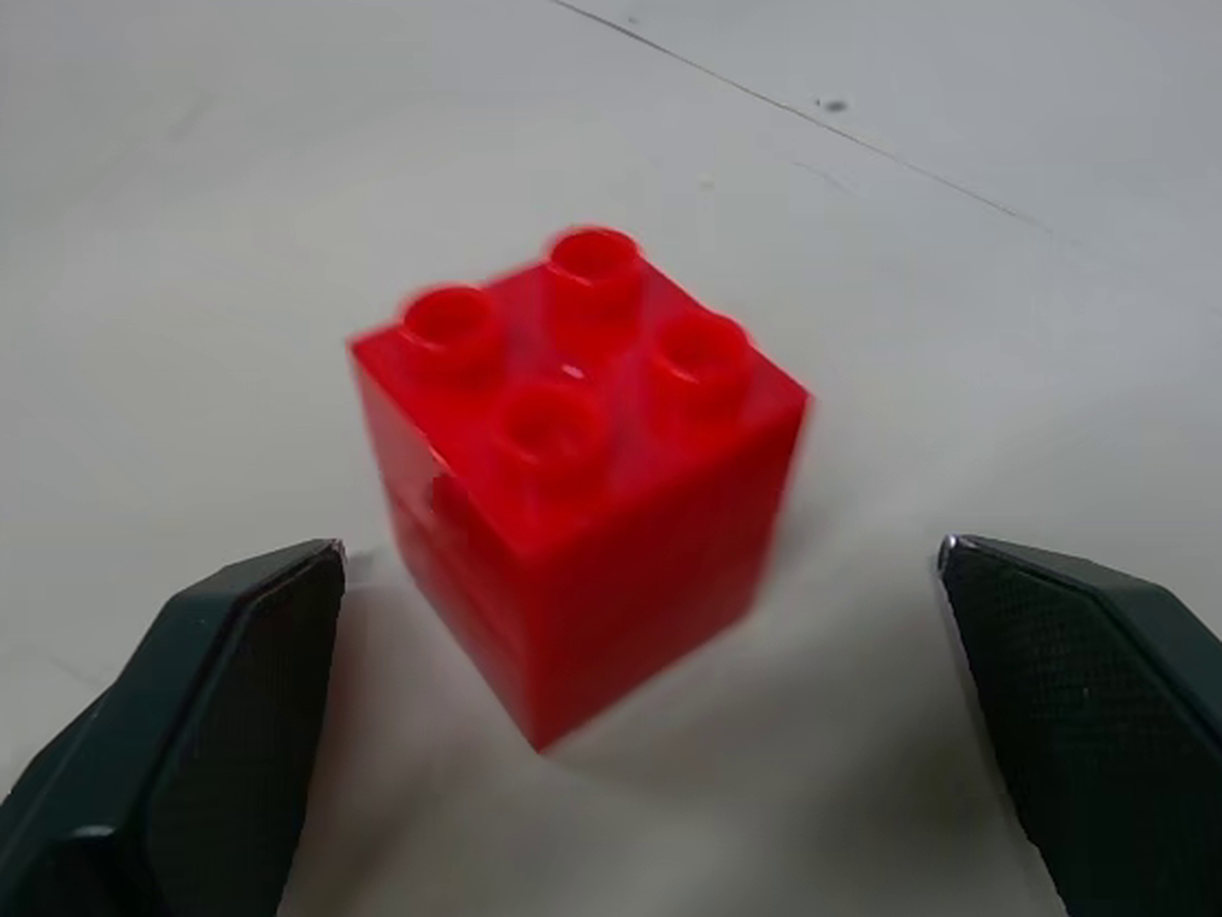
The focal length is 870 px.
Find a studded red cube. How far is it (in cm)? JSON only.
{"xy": [574, 498], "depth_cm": 7.1}
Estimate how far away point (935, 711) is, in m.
0.09
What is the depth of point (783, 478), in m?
0.08
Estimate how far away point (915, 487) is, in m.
0.11
